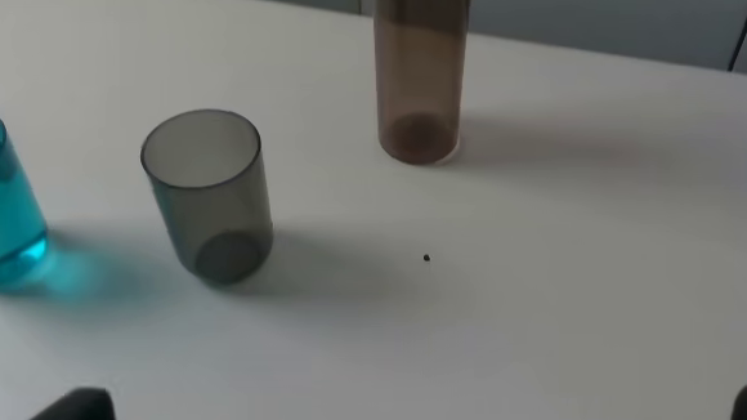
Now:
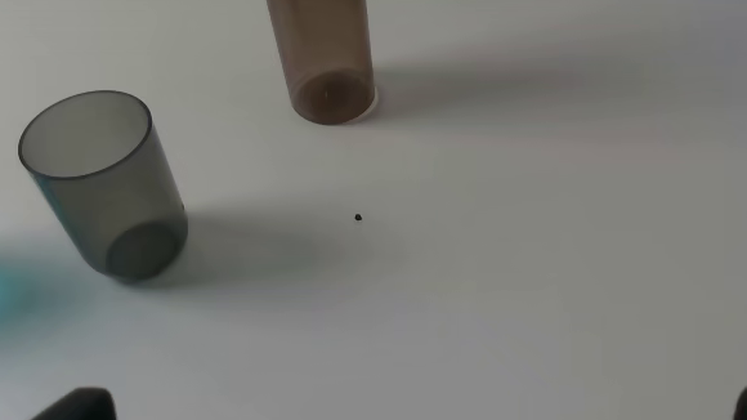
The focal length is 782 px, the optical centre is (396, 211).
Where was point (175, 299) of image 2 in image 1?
[252, 307]
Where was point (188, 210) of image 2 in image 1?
[276, 228]
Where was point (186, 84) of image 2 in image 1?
[284, 104]
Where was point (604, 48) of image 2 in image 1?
[681, 130]
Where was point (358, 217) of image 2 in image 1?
[427, 257]
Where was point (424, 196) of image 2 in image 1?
[490, 247]
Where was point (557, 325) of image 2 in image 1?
[598, 392]
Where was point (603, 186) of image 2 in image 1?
[661, 265]
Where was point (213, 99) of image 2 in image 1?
[307, 123]
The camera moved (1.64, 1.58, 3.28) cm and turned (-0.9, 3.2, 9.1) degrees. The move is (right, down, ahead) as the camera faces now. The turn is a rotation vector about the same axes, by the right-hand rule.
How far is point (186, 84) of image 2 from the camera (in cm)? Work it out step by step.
In image 1: (284, 104)
Lens distortion: small
Corrected for the turn = (284, 104) rotated by (0.9, -3.2, -9.1) degrees = (222, 113)
Disparity in x = 222 - 186 = 36 px
Pixels from centre = 222 - 396 = -174 px
Depth = (focal length * move right - pixels from centre * move ahead) / disparity = (782 * 1.64 - (-174) * 3.28) / 36 = (1282.48 - (-570.72)) / 36 = 1853.2 / 36 = 51.5 cm
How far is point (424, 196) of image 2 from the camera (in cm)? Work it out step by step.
In image 1: (490, 247)
Lens distortion: small
Corrected for the turn = (490, 247) rotated by (0.9, -3.2, -9.1) degrees = (450, 223)
Disparity in y = 223 - 196 = 27 px
Pixels from centre = 223 - 211 = 12 px
Depth = (focal length * move down - pixels from centre * move ahead) / disparity = (782 * 1.58 - 12 * 3.28) / 27 = (1235.56 - 39.36) / 27 = 1196.2 / 27 = 44.3 cm
